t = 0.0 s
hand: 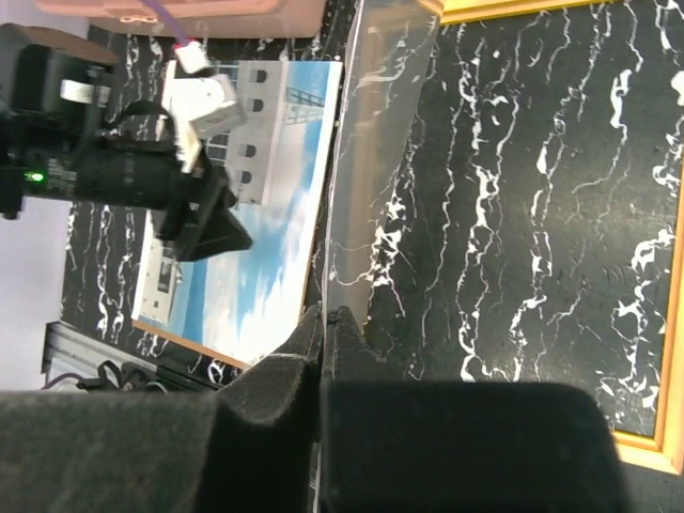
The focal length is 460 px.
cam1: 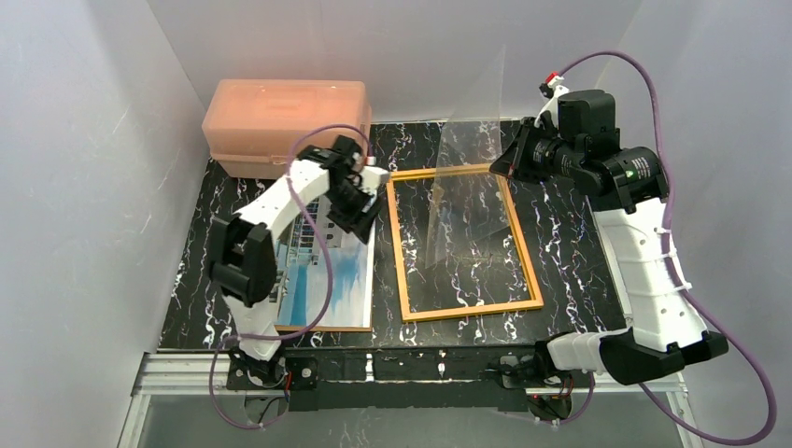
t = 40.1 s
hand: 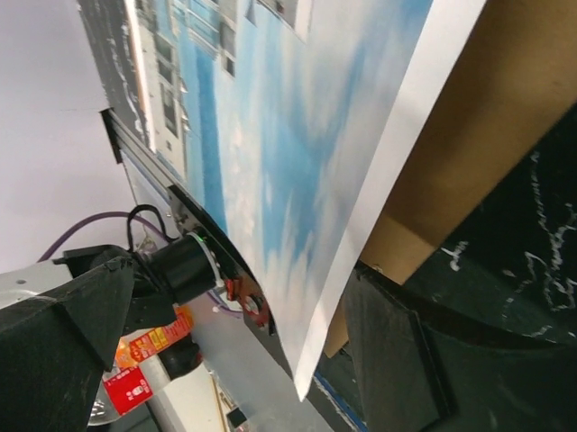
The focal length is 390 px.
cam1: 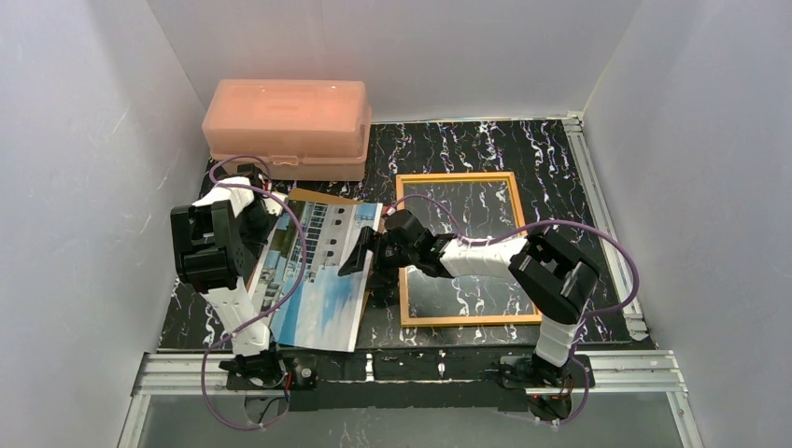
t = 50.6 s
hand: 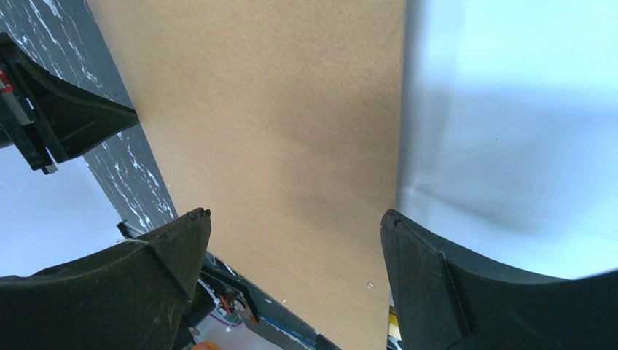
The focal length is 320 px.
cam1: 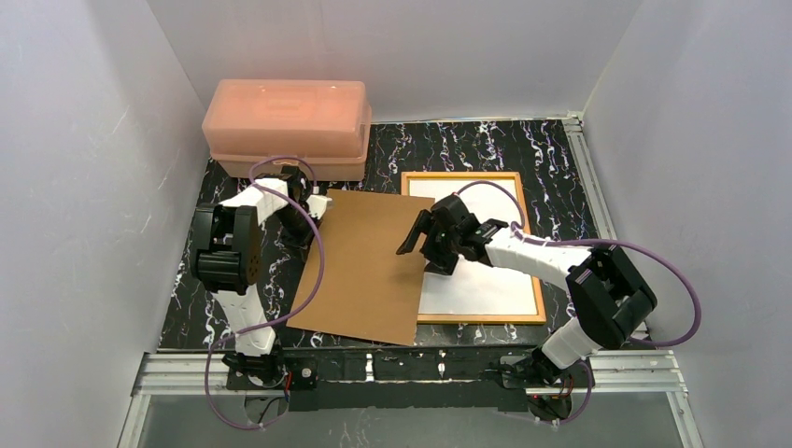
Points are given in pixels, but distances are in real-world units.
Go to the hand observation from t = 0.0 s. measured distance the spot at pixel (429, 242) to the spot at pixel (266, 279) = 22 centimetres
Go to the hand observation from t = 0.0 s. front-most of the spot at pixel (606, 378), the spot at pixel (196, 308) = the spot at pixel (606, 378)
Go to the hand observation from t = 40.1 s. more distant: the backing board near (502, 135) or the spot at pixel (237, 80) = the spot at pixel (237, 80)
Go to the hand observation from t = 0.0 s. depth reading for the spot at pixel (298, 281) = 58 centimetres
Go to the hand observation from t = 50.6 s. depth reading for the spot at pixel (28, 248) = 55 centimetres
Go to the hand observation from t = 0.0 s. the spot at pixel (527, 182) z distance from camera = 46 centimetres
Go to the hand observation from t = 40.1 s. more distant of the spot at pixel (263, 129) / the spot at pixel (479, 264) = the spot at pixel (263, 129)
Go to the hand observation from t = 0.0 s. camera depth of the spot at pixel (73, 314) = 81 centimetres
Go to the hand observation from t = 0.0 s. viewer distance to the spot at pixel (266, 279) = 60 centimetres
